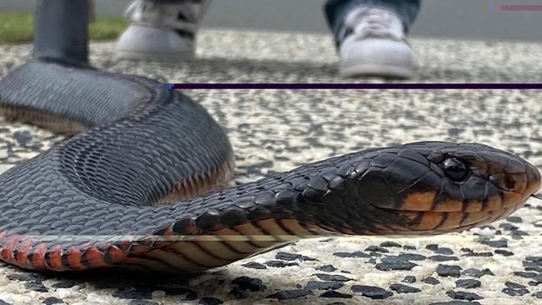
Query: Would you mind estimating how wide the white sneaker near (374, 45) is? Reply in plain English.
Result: From the image, the width of the white sneaker near (374, 45) is estimated at 0.10 m.
